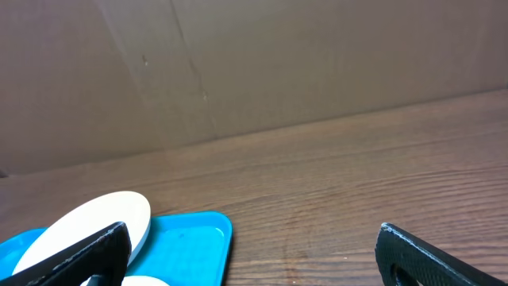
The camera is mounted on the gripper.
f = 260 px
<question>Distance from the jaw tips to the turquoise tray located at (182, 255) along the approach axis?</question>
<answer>about 6.7 in</answer>
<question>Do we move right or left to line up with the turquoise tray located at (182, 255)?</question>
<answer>left</answer>
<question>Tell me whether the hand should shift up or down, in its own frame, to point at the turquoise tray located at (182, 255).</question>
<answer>down</answer>
